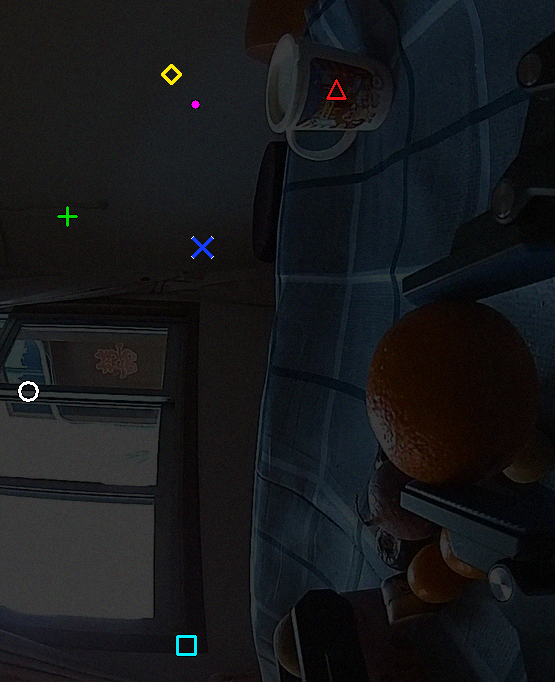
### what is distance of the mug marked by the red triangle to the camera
Maybe 0.35 m.

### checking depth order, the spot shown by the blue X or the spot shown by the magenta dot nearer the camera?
The spot shown by the magenta dot is closer.

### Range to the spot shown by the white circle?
About 1.85 m from the camera.

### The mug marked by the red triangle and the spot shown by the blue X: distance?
~2.39 m

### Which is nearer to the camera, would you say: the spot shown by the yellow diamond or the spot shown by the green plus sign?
The nearer one is the spot shown by the yellow diamond.

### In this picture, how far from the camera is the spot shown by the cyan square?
About 1.08 m.

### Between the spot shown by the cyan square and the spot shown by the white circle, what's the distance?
~1.33 m

